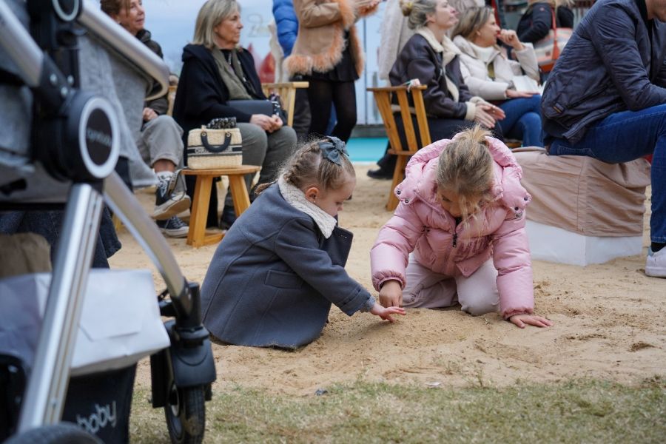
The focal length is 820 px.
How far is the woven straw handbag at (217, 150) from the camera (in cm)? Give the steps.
Opposite edges: (186, 147), (242, 147)
Real size: about 33.1 cm
Size in pixels = 242 - 186 = 56 px
Distance from the camera = focal length * real size / size in pixels = 820 * 33.1 / 56 = 484.7 cm
